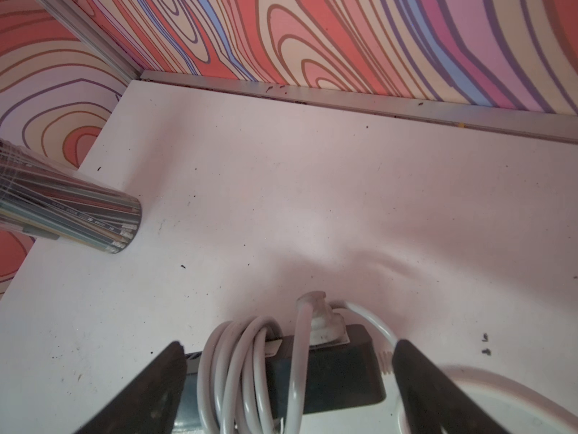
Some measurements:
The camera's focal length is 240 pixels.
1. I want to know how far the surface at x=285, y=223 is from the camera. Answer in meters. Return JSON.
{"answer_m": 0.255}
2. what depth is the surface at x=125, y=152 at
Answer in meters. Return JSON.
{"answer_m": 0.427}
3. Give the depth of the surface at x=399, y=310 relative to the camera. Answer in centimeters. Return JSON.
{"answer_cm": 19.1}
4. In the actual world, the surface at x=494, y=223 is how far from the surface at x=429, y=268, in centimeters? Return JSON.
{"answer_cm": 5.6}
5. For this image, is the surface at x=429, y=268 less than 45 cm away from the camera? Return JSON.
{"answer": true}
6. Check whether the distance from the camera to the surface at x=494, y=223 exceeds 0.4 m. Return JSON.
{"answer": false}
